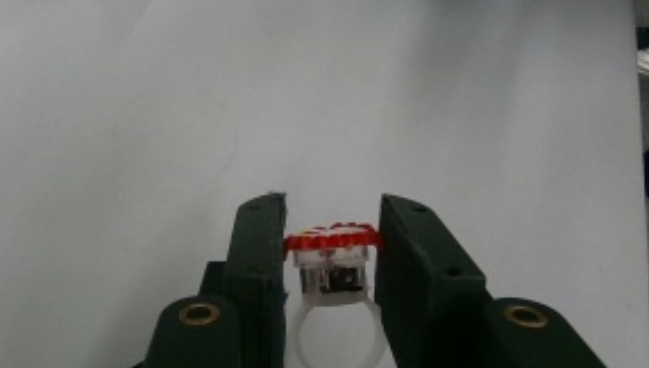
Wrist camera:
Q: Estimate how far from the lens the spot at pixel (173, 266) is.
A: Roughly 14.0 centimeters.
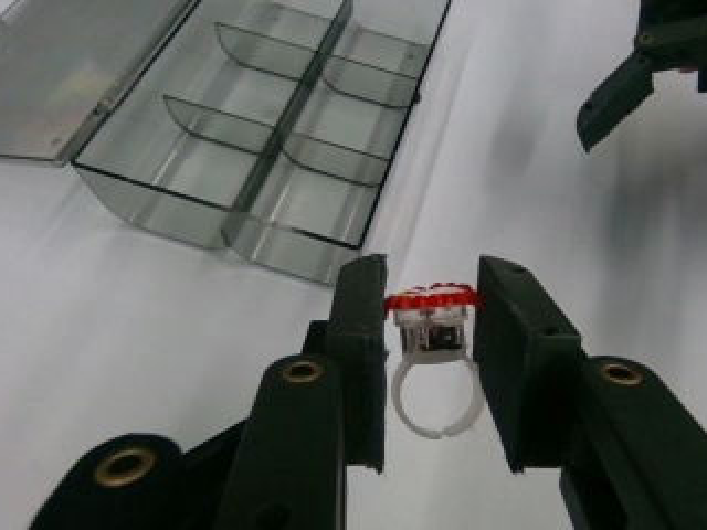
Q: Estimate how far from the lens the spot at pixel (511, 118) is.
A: Roughly 27.9 centimeters.
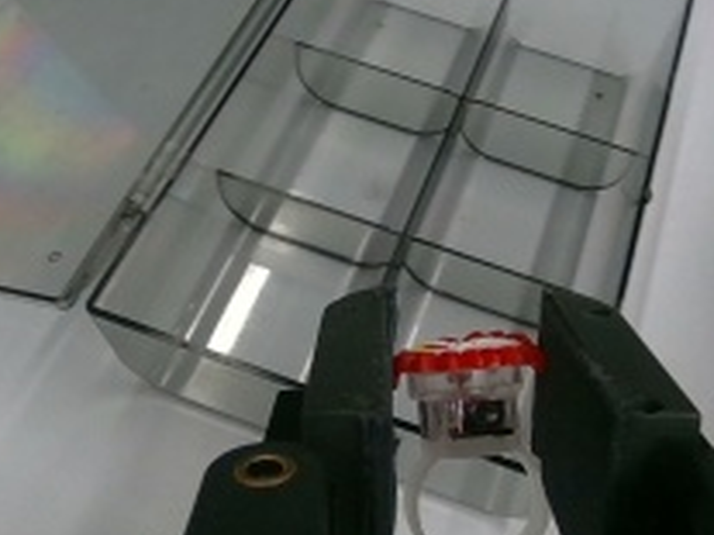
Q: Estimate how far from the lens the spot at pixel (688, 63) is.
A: Roughly 29.2 centimeters.
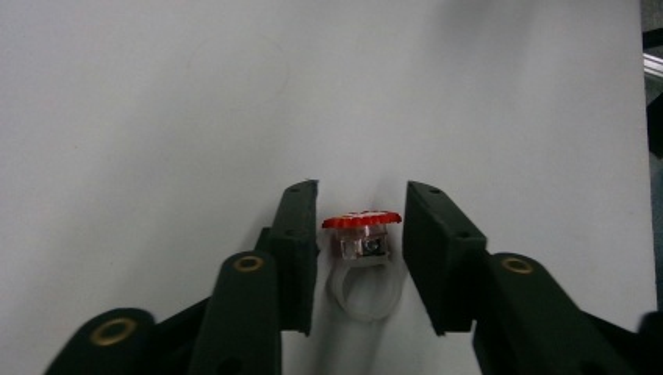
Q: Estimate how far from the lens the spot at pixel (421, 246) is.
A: Roughly 8.3 centimeters.
